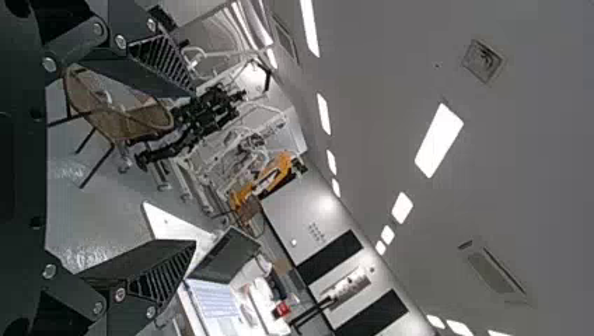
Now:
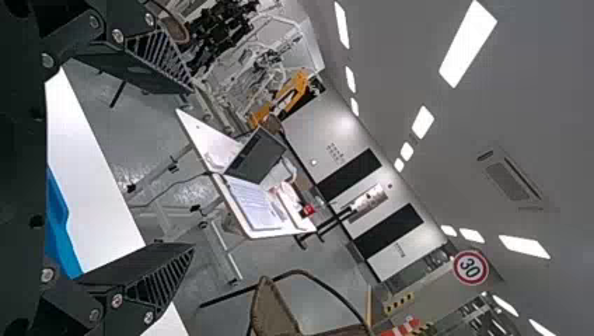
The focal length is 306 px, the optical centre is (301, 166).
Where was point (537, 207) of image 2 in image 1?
[522, 302]
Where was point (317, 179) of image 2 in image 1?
[297, 261]
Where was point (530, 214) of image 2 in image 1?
[517, 309]
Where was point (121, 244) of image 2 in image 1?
out of view
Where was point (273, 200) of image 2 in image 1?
[243, 302]
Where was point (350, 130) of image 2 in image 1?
[332, 210]
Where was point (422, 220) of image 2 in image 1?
[407, 309]
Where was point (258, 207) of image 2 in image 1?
[222, 316]
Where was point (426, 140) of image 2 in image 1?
[406, 225]
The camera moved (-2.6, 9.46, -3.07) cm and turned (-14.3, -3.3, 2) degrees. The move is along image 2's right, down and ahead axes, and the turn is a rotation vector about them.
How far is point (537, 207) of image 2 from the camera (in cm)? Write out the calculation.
Match in image 1: (522, 302)
Lens distortion: small
Corrected for the turn = (522, 302) rotated by (14.3, 3.3, -2) degrees = (536, 214)
Disparity in y = 214 - 207 = 7 px, too small to triangulate
Estimated depth ≈ 344.4 cm
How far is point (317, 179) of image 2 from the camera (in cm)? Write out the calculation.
Match in image 1: (297, 261)
Lens distortion: small
Corrected for the turn = (297, 261) rotated by (14.3, 3.3, -2) degrees = (316, 182)
Disparity in y = 182 - 179 = 3 px, too small to triangulate
Estimated depth ≈ 882.3 cm
